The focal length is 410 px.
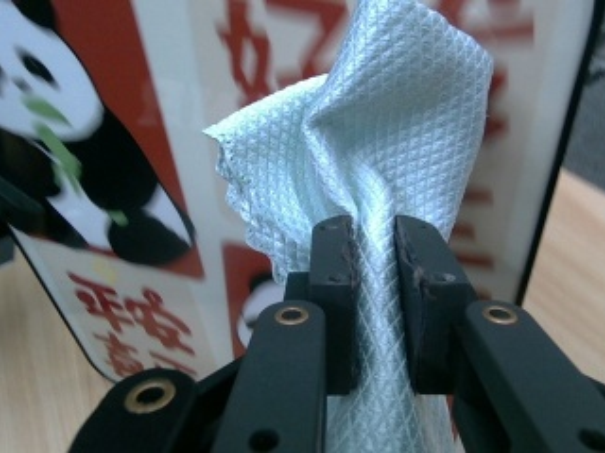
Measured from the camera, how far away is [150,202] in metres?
0.206

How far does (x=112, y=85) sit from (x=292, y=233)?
0.368 ft

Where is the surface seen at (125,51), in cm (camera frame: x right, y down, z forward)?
(-6.7, -6.7, 16.2)

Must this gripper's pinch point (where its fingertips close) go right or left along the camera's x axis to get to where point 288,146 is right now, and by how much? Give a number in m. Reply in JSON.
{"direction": "left", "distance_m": 0.022}

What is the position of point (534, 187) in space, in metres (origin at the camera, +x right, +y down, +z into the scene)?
(0.074, -0.012, 0.125)

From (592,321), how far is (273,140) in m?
0.316

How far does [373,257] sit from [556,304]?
29.8cm

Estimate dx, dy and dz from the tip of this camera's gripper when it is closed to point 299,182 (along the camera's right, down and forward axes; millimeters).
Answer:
(-19, -19, 2)

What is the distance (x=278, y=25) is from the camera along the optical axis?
13.1cm

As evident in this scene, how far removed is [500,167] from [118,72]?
149 millimetres

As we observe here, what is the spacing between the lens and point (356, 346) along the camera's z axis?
83 millimetres

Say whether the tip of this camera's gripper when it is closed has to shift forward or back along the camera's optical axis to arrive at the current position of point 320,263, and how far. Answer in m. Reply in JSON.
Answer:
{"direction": "back", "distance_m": 0.031}

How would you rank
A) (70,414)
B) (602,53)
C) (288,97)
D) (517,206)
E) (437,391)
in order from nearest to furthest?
(437,391), (288,97), (517,206), (70,414), (602,53)

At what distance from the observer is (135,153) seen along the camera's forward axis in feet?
0.628

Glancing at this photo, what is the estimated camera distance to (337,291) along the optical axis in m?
0.074

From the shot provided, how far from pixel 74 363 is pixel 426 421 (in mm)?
389

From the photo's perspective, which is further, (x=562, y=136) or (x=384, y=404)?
(x=562, y=136)

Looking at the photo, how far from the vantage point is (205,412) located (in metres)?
0.064

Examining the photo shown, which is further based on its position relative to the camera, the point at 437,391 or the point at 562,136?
the point at 562,136

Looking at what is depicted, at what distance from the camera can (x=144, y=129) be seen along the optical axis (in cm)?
18.1

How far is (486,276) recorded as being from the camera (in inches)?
5.91

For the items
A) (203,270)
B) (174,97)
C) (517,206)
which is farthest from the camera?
(203,270)

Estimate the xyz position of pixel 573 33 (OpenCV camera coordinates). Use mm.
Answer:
(69, -50, 99)

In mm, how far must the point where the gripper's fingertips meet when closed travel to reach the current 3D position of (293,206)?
24

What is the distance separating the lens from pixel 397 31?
0.282 feet

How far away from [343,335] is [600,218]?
0.384 meters

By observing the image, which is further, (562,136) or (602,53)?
(602,53)
